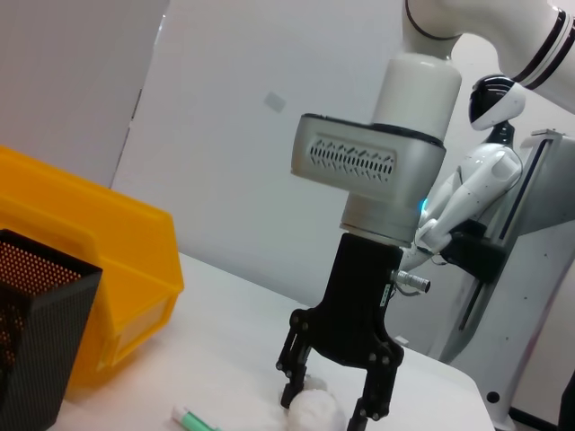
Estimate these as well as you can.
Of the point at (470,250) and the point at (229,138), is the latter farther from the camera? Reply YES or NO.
NO
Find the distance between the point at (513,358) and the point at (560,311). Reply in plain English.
That's roughly 24.7 inches.
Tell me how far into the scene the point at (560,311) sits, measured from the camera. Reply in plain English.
Somewhere near 95.6 inches.
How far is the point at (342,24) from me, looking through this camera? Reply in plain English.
Approximately 30.8 inches.
